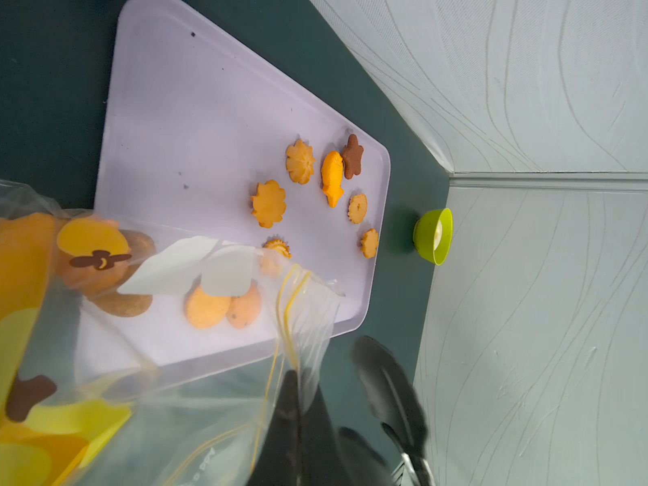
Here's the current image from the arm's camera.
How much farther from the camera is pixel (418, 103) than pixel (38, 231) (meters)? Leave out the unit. 0.326
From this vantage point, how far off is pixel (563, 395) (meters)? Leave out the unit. 0.624
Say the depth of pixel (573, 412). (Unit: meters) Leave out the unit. 0.613
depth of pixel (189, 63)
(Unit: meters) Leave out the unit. 0.194
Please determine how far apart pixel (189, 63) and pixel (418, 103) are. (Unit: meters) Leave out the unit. 0.384
